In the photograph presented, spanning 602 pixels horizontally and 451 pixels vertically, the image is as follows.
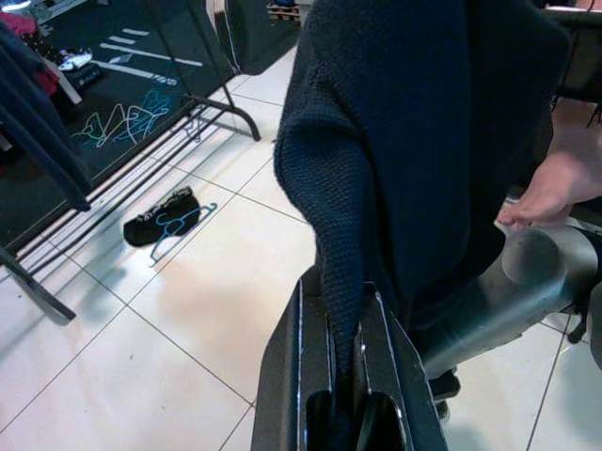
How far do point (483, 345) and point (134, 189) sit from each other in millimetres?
1372

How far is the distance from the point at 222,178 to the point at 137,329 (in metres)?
0.635

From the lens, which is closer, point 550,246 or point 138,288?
point 550,246

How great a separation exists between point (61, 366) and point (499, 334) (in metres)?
1.092

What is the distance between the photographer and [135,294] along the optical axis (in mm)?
1144

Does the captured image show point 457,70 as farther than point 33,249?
No

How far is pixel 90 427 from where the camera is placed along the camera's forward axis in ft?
2.968

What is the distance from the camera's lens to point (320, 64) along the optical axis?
0.295 ft

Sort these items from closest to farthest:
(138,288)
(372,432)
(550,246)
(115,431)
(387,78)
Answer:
(372,432), (387,78), (550,246), (115,431), (138,288)

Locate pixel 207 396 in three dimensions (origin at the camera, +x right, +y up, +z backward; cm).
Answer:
(-22.9, -41.4, -91.5)

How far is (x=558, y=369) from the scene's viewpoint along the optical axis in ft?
2.741

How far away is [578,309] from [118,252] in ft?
4.173

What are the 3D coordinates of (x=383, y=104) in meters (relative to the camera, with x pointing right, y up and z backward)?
(0.019, 0.028, -0.089)

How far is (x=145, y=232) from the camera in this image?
1.318 meters

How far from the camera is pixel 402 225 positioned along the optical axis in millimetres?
105

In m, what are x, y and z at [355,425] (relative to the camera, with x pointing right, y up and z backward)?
(0.010, -0.037, -0.070)

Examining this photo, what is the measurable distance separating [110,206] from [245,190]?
0.513 meters

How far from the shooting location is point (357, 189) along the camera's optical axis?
0.273 feet

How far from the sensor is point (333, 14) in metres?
0.089

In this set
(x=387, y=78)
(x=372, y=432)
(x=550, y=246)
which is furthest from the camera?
(x=550, y=246)

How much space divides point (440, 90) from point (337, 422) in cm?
7.9

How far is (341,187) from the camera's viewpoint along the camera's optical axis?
0.272 ft
